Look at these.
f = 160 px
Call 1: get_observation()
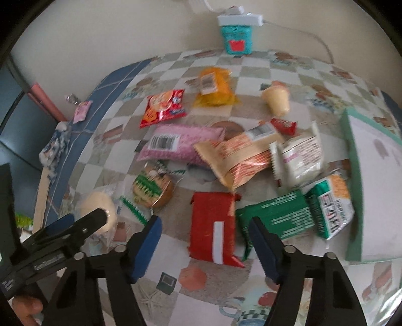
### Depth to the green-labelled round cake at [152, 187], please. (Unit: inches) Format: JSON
{"value_in": 6.8}

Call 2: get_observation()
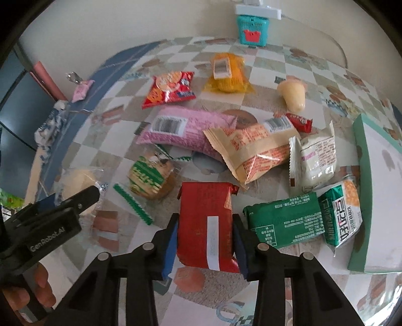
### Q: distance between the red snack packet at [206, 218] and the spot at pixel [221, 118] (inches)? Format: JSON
{"value_in": 4.1}

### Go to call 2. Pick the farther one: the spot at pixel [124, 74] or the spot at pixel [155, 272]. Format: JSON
{"value": "spot at pixel [124, 74]"}

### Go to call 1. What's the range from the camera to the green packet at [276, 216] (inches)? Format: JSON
{"value_in": 5.1}

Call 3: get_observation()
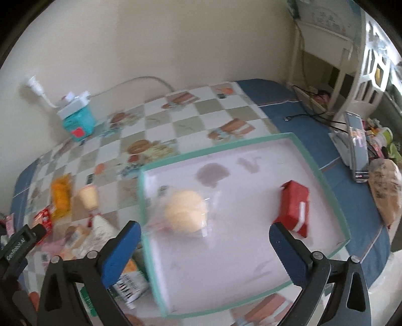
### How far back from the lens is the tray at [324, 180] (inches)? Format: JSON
{"value_in": 8.0}

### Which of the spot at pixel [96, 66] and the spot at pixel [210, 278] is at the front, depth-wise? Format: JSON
{"value": "spot at pixel [210, 278]"}

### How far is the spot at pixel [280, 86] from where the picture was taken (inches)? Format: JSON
{"value_in": 16.7}

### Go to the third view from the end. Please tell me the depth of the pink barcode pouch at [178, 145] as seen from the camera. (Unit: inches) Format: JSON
{"value_in": 6.8}

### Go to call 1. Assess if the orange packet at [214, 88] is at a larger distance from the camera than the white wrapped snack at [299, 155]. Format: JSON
{"value": true}

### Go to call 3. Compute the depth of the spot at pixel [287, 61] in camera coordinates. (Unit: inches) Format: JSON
{"value_in": 15.9}

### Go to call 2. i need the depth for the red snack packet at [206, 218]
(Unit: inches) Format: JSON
{"value_in": 4.3}

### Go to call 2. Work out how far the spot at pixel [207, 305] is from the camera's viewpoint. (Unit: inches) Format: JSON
{"value_in": 4.5}

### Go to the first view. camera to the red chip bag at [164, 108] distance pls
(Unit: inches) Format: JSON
{"value_in": 8.3}

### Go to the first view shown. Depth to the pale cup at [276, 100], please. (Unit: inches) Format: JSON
{"value_in": 7.2}

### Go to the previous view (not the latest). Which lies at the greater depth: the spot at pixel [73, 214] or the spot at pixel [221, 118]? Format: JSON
{"value": "spot at pixel [221, 118]"}

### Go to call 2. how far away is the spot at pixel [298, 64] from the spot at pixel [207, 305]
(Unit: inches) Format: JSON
{"value_in": 17.5}

